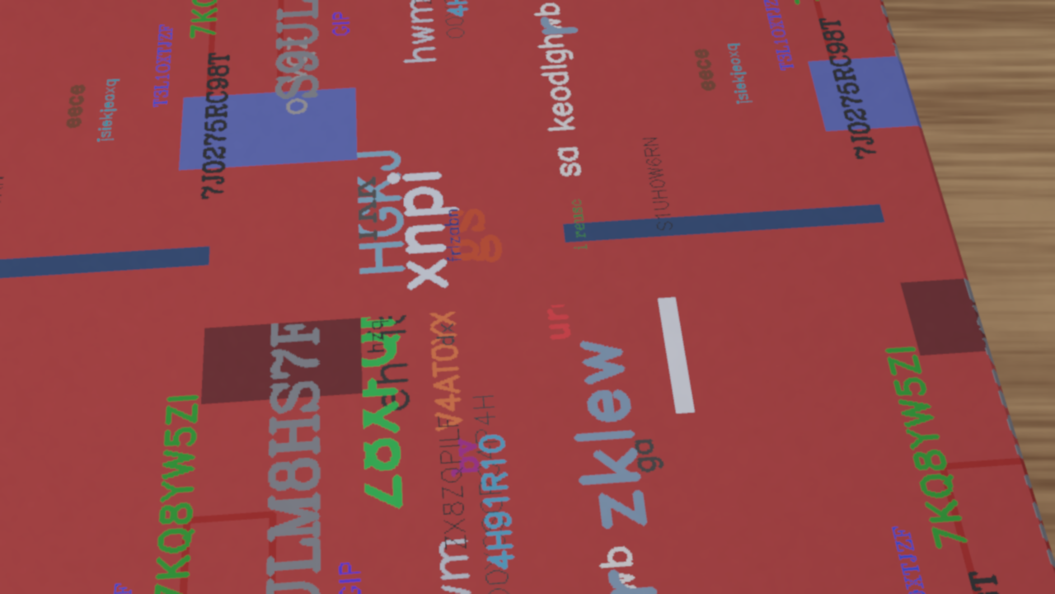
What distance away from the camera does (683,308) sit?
0.224 metres

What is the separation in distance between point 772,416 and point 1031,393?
0.090 m

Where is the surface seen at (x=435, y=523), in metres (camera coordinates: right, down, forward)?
(-0.012, 0.030, 0.204)

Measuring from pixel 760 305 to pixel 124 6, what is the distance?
0.389 ft

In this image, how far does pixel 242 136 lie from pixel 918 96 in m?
0.152

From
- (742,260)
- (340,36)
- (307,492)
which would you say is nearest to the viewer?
(307,492)

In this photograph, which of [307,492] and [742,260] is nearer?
[307,492]

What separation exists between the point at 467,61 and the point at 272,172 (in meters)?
0.038

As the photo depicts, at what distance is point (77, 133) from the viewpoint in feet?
0.799

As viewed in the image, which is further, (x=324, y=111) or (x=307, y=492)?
(x=324, y=111)

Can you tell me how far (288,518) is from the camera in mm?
204

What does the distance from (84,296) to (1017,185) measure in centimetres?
18.5

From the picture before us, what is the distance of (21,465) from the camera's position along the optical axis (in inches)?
8.22

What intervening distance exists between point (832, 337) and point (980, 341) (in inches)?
0.83

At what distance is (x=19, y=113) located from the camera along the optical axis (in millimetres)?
246

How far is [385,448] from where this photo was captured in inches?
8.29

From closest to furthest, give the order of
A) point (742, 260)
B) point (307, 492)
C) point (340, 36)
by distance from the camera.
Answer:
1. point (307, 492)
2. point (742, 260)
3. point (340, 36)

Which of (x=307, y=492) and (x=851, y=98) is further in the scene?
(x=851, y=98)

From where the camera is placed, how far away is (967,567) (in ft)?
0.658

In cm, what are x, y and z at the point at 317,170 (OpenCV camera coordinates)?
(-3.2, -2.0, 23.9)

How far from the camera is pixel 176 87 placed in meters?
0.249

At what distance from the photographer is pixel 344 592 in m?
0.198

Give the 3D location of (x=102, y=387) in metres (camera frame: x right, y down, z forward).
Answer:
(-0.059, 0.013, 0.216)
